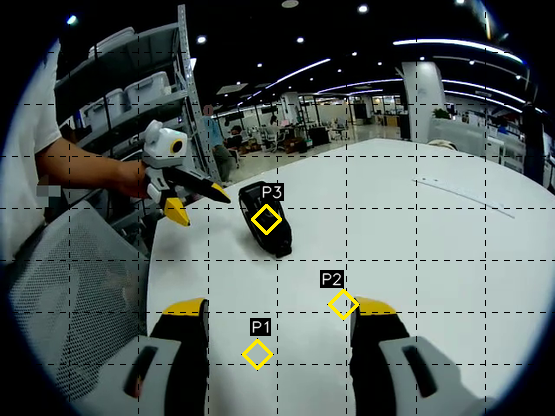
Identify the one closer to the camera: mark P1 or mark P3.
mark P1

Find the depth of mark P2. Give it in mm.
156

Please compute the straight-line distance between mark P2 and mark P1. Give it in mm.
95

